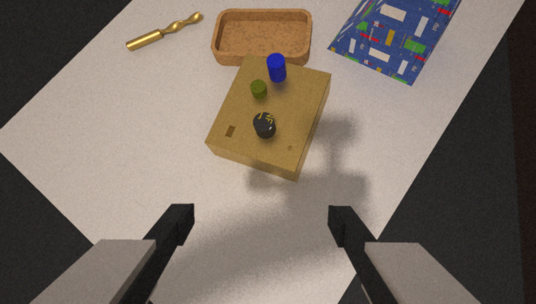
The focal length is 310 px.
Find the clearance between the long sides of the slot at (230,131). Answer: 0.7 centimetres.
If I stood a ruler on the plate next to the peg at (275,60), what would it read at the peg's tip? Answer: 2.5 centimetres.
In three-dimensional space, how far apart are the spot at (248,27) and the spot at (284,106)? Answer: 14.8 centimetres.
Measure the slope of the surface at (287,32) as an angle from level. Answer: 0 deg.
